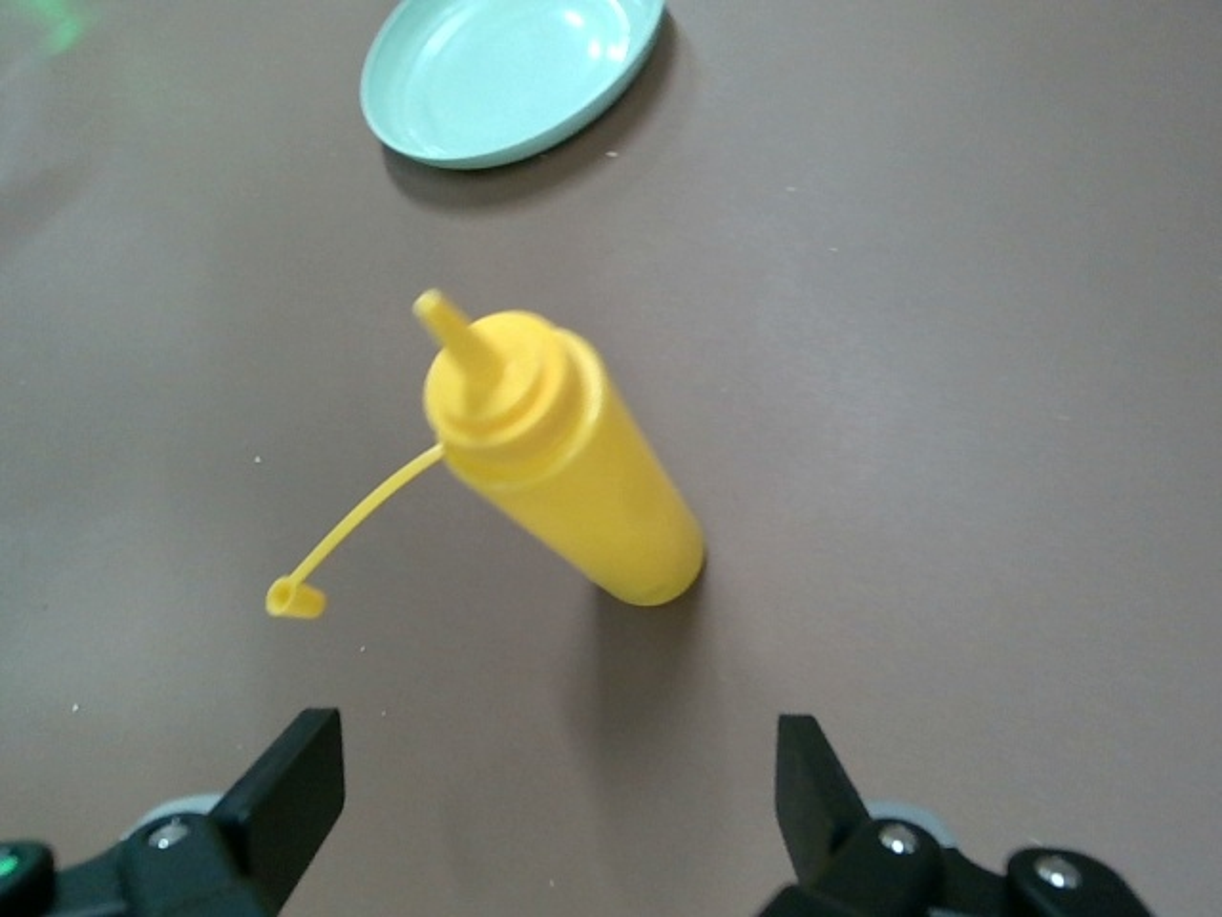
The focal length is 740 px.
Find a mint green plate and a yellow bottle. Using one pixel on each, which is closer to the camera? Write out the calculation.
Mint green plate: at (472, 85), depth ≈ 46.0 cm
Yellow bottle: at (537, 430), depth ≈ 17.3 cm
Depths: 17.3 < 46.0
Closer: yellow bottle
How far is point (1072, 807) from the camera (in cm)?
23.1
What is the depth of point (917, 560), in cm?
27.5
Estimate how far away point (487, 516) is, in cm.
34.1
